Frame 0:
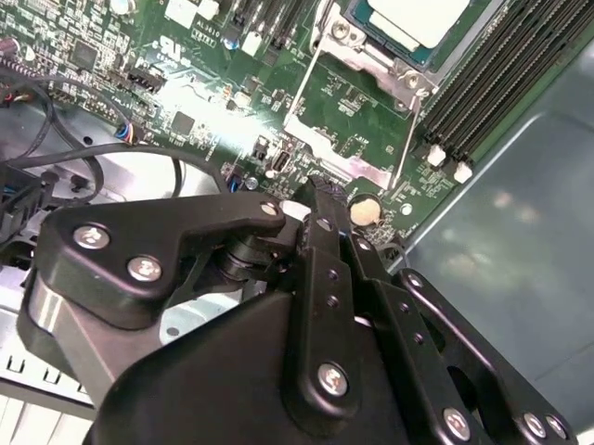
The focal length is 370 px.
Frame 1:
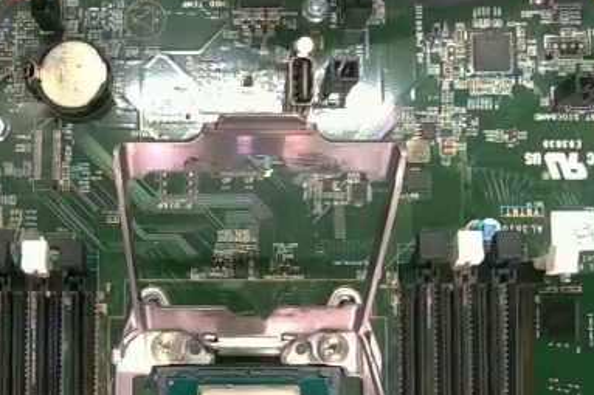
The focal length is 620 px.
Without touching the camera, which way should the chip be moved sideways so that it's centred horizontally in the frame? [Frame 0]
right
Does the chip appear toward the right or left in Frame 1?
right
